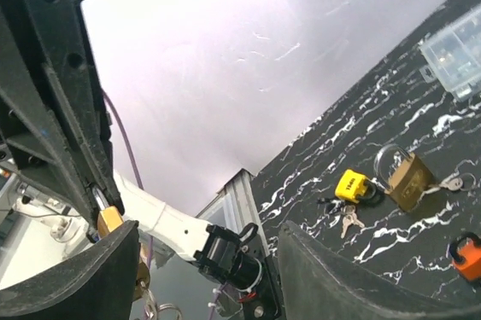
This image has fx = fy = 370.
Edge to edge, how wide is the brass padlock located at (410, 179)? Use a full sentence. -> The span of the brass padlock located at (410, 179) from edge to edge is 6.1 cm.
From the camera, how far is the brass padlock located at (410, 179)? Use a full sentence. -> The photo places the brass padlock located at (410, 179) at a depth of 49.8 cm.
